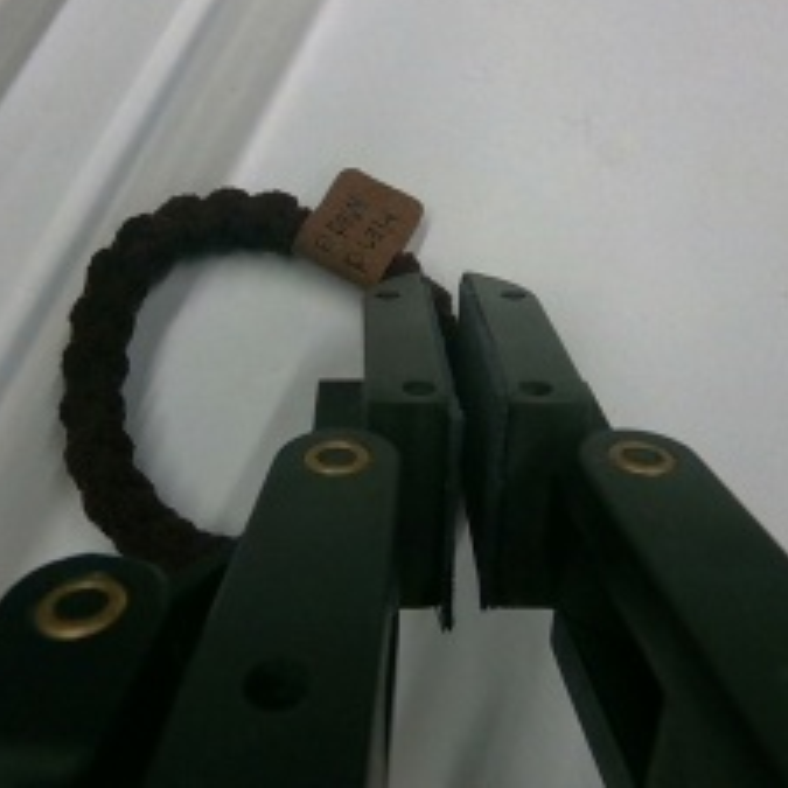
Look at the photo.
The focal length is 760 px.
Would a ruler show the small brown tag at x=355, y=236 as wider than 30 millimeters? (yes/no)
no
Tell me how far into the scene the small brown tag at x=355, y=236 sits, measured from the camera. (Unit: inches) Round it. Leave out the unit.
4
